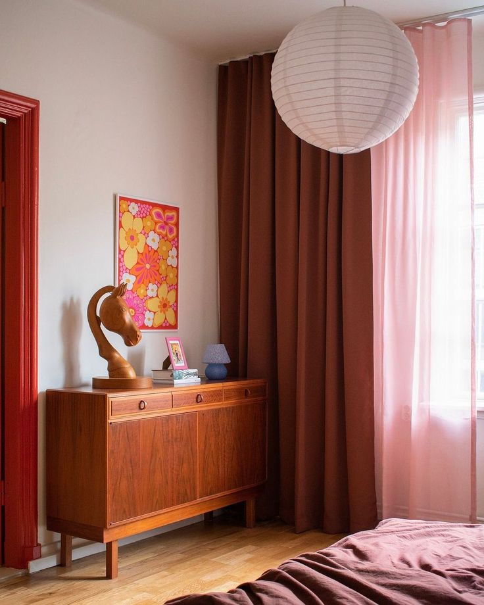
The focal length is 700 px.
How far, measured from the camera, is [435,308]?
376 cm

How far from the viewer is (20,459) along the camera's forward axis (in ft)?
10.6

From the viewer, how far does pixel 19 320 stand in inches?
128

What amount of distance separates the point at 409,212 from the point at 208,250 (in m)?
1.29

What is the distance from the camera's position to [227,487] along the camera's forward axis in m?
3.80

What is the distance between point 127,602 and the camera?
2.88 m

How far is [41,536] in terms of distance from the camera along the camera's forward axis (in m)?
3.30

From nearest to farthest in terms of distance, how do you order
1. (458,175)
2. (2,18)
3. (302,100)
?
1. (302,100)
2. (2,18)
3. (458,175)

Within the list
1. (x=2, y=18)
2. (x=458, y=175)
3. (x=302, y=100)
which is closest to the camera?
(x=302, y=100)

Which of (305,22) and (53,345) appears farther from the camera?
(53,345)

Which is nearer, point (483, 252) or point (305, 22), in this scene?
point (305, 22)

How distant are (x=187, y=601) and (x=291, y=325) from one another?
2.52 m

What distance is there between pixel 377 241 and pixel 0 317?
2062mm

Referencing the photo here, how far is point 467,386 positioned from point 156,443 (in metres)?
1.66

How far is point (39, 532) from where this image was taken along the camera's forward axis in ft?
10.8

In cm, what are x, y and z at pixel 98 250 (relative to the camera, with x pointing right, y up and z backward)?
(-75, 27, -366)

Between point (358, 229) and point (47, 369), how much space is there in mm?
1842

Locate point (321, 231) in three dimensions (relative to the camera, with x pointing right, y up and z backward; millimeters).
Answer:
(456, 407, -4000)

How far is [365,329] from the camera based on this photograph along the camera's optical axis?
387 cm

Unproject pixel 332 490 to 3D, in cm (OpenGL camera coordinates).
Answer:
(51, -105, -389)

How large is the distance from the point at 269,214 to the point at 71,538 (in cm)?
212

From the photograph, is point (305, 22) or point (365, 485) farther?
point (365, 485)

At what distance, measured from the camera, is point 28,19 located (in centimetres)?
329
